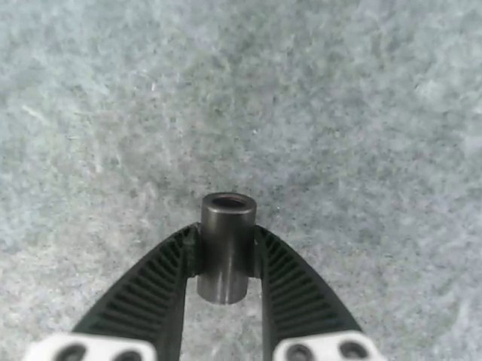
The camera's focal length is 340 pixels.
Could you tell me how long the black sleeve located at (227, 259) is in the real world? 38mm
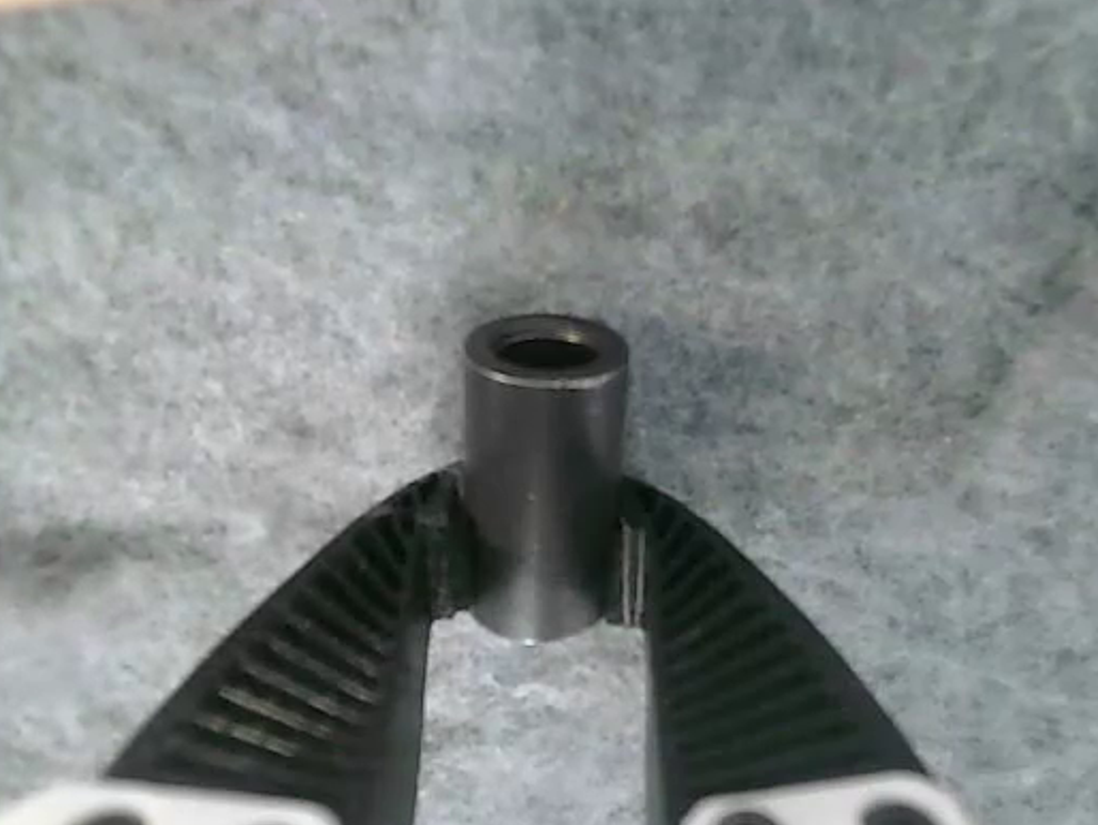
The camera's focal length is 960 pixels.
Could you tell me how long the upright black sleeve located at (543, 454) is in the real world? 38mm
